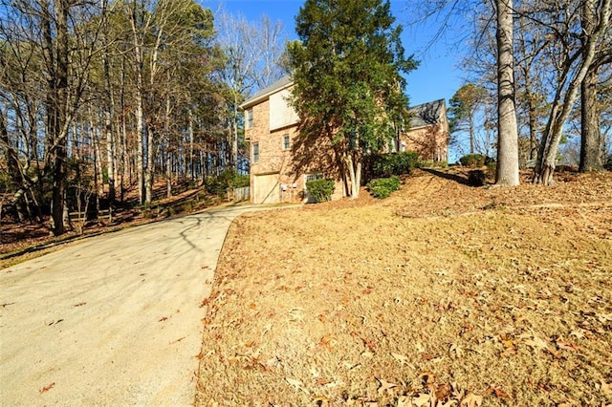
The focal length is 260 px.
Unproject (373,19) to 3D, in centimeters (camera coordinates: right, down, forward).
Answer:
(286, -780, 1083)

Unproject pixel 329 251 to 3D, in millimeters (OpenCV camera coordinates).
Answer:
(463, 955, 5055)

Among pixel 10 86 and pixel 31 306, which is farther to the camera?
pixel 10 86

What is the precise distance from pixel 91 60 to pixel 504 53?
12856 mm

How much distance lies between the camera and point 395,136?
11.2 m

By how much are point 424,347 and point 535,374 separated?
0.81 m

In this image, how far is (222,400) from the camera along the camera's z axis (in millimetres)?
2139

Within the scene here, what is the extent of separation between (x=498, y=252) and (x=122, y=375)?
16.8 ft

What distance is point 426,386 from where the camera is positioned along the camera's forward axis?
205 centimetres

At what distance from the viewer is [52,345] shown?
9.91 feet

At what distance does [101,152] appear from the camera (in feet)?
47.6

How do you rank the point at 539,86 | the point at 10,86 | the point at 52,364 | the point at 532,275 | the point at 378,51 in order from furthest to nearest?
the point at 539,86
the point at 378,51
the point at 10,86
the point at 532,275
the point at 52,364

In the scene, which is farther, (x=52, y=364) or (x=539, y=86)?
(x=539, y=86)

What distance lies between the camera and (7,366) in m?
2.71

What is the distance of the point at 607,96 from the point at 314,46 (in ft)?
49.5

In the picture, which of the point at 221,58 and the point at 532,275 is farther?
the point at 221,58

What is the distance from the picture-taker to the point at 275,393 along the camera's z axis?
85.7 inches

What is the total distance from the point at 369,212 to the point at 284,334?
589 centimetres

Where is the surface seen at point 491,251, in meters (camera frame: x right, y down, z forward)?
(2.96, 0.77, 4.07)

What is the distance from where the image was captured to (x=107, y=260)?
5.76m

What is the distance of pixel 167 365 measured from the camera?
2.60 m

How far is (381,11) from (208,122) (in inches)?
869

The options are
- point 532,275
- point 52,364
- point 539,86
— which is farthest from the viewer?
point 539,86
